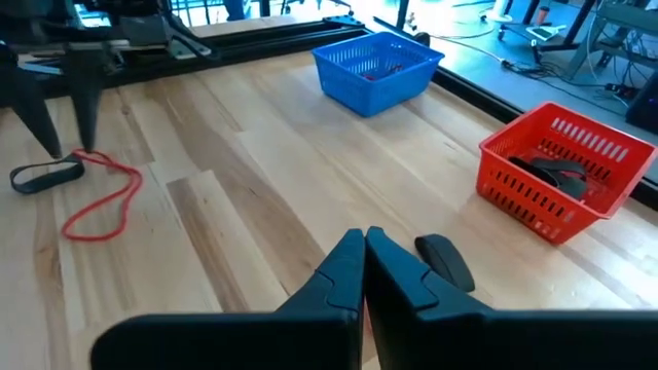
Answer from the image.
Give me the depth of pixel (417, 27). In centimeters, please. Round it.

326 centimeters

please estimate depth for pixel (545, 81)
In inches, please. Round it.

102 inches

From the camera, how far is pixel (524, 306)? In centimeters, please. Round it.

25 centimeters

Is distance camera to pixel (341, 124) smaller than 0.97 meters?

Yep

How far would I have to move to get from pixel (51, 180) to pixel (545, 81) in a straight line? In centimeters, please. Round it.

310 centimeters

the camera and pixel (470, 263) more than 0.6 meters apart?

Nope

